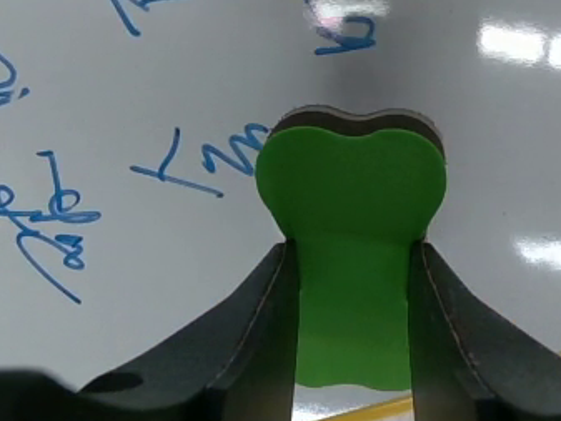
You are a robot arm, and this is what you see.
> What distance separates the spot at pixel <223, 153> from the camera, in cm? Digits only.
21.2
> scribbles visible? Reply YES or NO.
YES
> Point to an eraser, then give the depth in cm. If something is missing from the image, reply 'NOT_FOUND'.
<350, 213>, 14.4 centimetres
